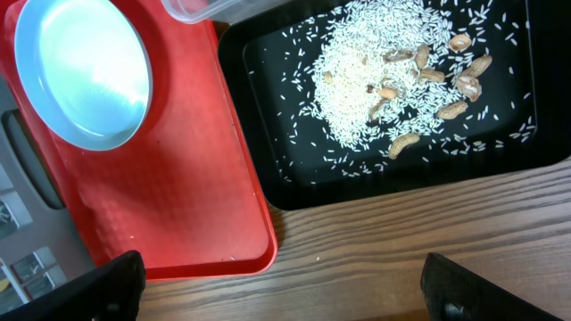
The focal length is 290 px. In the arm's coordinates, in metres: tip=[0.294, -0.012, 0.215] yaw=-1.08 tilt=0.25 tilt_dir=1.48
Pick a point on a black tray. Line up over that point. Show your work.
Black tray: at (254, 45)
Going straight down, the gripper lands at: (328, 134)
Error right in the image ≈ -0.079 m
Error up in the image ≈ 0.088 m
Image right, in the arm's axes = (cos(yaw), sin(yaw)) = (cos(-1.08), sin(-1.08)) = (0.471, -0.882)
Image up, in the arm's axes = (-sin(yaw), cos(yaw)) = (0.882, 0.471)
Move = error right · image right + error up · image up = -0.079 · (0.471, -0.882) + 0.088 · (0.882, 0.471) = (0.040, 0.111) m
Goal = tip + move = (0.294, -0.012) + (0.040, 0.111) = (0.334, 0.099) m
Distance to move = √(0.040² + 0.111²) = 0.118 m
Lined up to begin with (within 0.02 m)? 0.118 ≥ 0.02, so no
